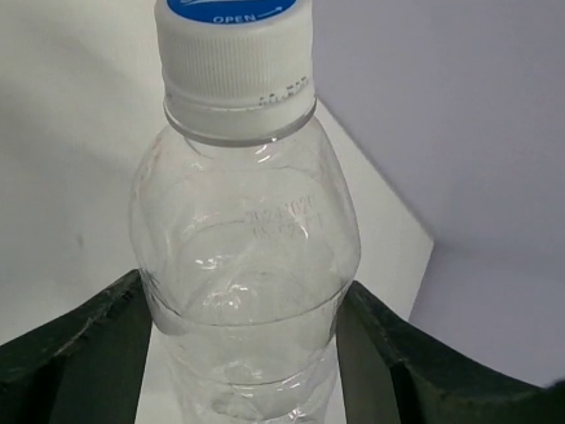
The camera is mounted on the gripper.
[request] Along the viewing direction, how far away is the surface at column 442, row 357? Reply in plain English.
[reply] I'd say 86 mm.
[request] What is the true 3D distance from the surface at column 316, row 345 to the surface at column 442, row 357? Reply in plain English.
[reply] Roughly 54 mm.
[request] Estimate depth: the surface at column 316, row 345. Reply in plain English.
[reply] 136 mm from the camera.
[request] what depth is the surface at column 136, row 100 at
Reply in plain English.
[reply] I'd estimate 227 mm.
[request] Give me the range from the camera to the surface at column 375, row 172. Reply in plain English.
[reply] 487 mm from the camera.
